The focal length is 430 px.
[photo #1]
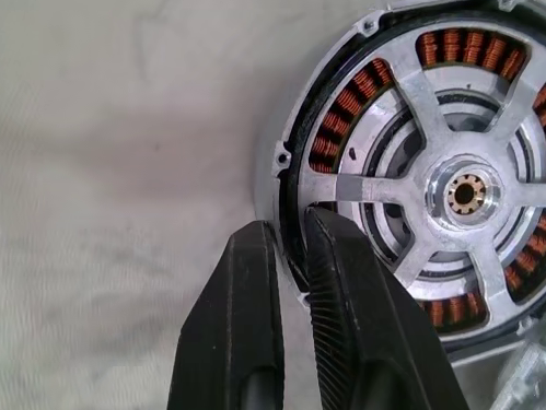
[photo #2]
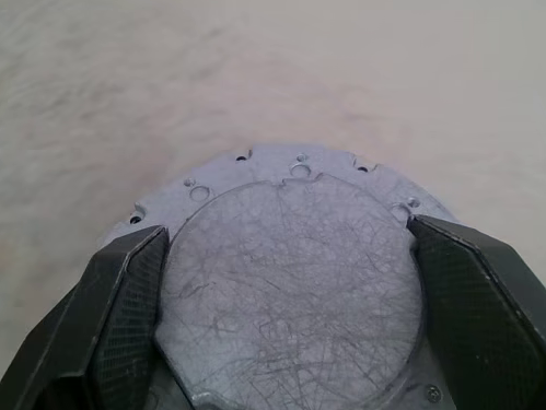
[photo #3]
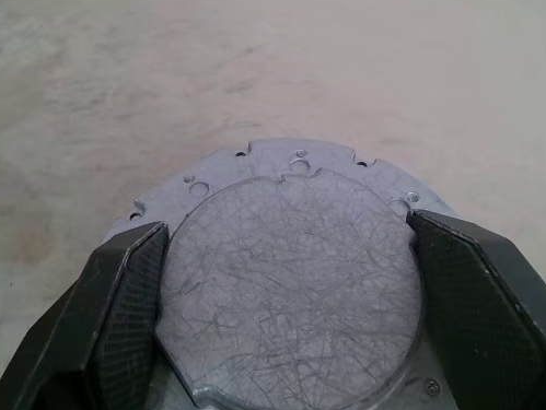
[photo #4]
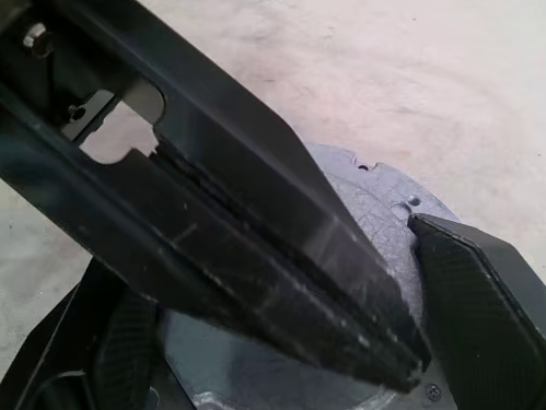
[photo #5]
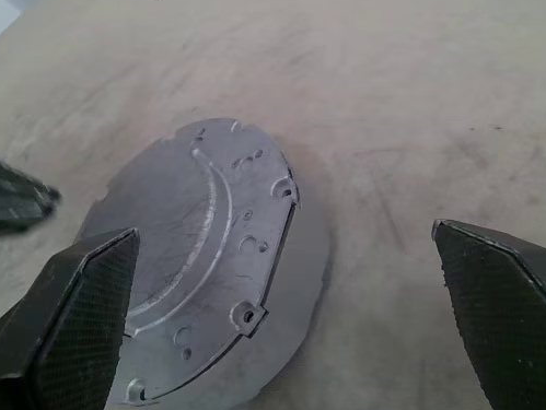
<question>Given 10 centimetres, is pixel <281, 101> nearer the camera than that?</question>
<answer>No.</answer>
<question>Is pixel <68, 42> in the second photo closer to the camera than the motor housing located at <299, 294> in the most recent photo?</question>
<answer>No.</answer>
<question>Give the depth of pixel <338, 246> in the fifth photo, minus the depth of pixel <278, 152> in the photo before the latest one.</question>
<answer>7.5 centimetres.</answer>
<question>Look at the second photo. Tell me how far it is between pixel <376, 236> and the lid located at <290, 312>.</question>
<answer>2.7 centimetres.</answer>
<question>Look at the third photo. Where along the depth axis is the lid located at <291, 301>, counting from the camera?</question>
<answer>8.7 centimetres.</answer>
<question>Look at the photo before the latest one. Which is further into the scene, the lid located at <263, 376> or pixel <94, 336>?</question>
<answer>The lid located at <263, 376>.</answer>
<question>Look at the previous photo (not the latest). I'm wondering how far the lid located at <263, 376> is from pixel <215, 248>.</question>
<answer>3.7 centimetres.</answer>
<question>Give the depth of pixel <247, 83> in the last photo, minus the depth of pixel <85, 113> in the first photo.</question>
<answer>9.0 centimetres.</answer>
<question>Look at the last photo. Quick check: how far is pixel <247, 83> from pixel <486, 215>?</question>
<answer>13.1 centimetres.</answer>
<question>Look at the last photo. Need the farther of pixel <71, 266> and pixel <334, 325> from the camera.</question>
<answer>Pixel <334, 325>.</answer>
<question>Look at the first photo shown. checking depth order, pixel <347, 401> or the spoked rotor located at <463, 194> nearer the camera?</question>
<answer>Pixel <347, 401>.</answer>
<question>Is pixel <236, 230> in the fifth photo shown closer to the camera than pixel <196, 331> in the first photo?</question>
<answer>No.</answer>
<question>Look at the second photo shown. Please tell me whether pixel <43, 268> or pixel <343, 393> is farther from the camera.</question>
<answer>Pixel <43, 268>.</answer>
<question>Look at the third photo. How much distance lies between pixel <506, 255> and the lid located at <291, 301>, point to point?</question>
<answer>3.9 centimetres.</answer>
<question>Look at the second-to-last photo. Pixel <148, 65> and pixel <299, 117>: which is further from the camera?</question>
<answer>Pixel <299, 117>.</answer>
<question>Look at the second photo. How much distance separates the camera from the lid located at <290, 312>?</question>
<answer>8.8 centimetres.</answer>
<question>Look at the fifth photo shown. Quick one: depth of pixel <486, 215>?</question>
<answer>12.5 centimetres.</answer>
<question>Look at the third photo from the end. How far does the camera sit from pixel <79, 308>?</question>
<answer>6.4 centimetres.</answer>
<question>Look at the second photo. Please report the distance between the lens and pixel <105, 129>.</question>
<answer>15.8 centimetres.</answer>
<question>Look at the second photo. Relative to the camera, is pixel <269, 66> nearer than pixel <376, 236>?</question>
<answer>No.</answer>
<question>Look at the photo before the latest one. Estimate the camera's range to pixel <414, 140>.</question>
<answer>15.1 centimetres.</answer>
